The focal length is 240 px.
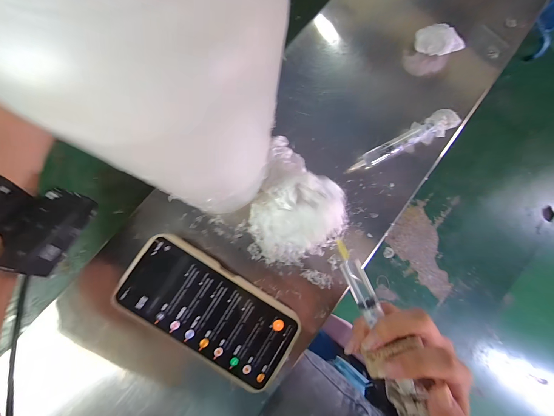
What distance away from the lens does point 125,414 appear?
0.233m

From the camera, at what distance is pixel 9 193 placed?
185 mm

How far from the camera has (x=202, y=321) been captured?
0.228 meters

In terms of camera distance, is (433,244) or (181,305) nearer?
(181,305)

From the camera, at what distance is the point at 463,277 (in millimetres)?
1110

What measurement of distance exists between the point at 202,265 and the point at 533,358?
247.8 centimetres

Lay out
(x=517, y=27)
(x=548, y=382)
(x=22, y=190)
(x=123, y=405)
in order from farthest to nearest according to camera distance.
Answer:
1. (x=548, y=382)
2. (x=517, y=27)
3. (x=123, y=405)
4. (x=22, y=190)

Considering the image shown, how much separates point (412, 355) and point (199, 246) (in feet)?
0.682

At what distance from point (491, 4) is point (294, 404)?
2.048 feet

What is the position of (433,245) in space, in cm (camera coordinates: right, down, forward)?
(70.7, 16.8, 107.0)

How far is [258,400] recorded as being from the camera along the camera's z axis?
246 mm

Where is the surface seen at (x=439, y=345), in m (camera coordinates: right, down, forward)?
(0.127, 0.108, 0.186)

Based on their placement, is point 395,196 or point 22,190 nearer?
point 22,190

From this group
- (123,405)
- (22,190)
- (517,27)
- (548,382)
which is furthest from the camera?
(548,382)

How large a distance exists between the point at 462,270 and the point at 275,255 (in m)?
1.246

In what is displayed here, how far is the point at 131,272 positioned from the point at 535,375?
167.4 centimetres

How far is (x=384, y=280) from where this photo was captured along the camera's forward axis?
1.025 metres

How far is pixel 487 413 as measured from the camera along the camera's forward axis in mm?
1096

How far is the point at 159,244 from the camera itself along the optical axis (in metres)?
0.228

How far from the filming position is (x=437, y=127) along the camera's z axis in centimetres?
27.9

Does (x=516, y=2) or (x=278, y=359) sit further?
(x=516, y=2)

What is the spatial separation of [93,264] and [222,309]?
0.144m

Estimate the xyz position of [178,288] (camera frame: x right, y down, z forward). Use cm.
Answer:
(-9.5, 7.7, 22.9)
